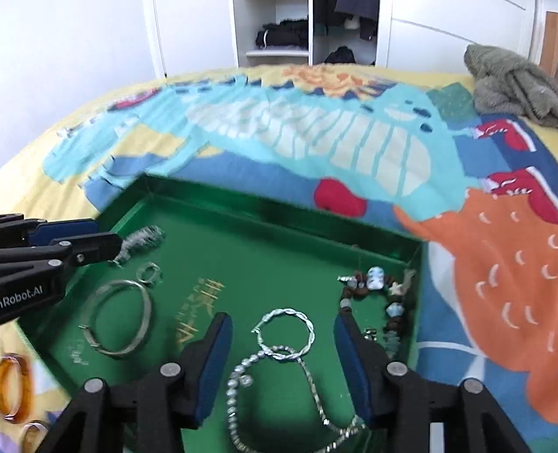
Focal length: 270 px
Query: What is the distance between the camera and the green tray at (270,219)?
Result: Estimated at 24.3 centimeters.
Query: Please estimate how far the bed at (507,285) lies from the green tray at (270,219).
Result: That's roughly 22.0 centimeters.
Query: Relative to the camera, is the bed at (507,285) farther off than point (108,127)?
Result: no
